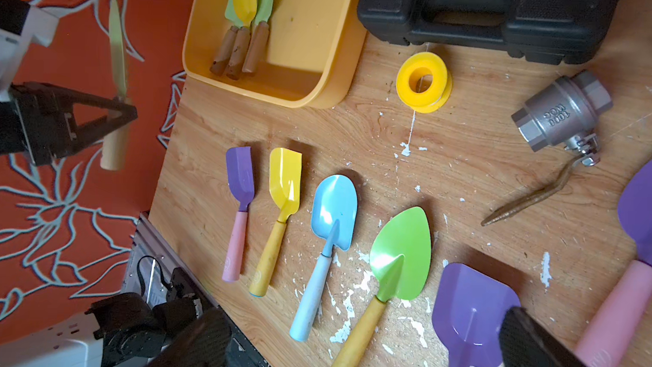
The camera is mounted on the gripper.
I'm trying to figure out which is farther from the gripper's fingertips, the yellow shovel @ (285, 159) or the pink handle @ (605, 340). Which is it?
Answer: yellow shovel
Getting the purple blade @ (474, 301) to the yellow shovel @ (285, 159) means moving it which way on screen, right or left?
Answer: left
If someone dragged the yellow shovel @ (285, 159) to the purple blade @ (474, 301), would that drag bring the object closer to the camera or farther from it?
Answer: closer
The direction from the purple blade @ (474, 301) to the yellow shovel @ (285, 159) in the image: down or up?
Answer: up
